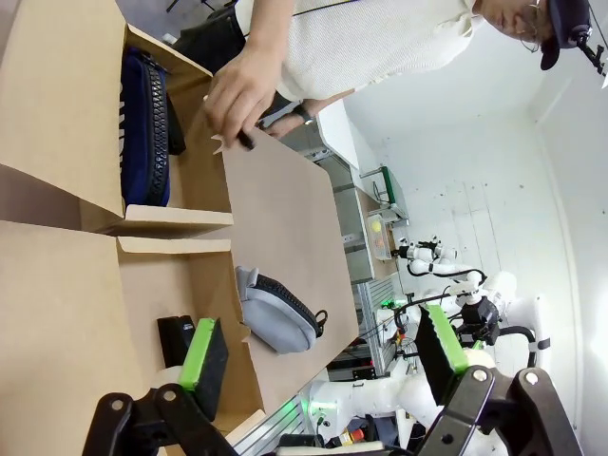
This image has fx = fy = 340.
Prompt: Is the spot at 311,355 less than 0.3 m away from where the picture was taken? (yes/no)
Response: No

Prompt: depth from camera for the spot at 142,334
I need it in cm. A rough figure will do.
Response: 37 cm from the camera.

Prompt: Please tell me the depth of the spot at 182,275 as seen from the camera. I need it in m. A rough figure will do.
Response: Roughly 0.46 m from the viewpoint.

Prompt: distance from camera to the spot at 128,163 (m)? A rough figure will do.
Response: The camera is 0.32 m from the spot at 128,163.

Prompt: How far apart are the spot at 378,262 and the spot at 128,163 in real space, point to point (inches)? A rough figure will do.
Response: They're about 77 in apart.

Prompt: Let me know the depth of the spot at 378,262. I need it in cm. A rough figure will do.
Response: Approximately 214 cm.

